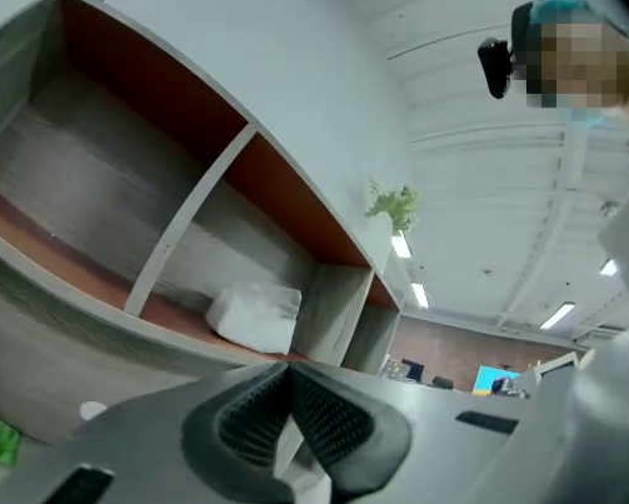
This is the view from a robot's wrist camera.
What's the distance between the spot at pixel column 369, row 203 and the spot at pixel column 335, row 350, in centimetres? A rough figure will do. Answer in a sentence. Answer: My estimate is 47cm.
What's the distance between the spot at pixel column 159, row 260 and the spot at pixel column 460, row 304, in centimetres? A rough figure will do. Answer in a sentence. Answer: My estimate is 516cm.
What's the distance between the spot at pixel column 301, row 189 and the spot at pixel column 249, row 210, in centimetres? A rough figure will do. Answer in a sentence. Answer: My estimate is 12cm.
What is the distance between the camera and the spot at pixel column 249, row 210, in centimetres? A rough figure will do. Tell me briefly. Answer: Somewhere near 30cm.
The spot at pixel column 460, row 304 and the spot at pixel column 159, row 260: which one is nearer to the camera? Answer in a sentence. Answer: The spot at pixel column 159, row 260 is nearer.
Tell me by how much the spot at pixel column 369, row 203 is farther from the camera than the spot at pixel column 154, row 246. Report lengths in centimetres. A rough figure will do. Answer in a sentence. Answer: That's about 41cm.
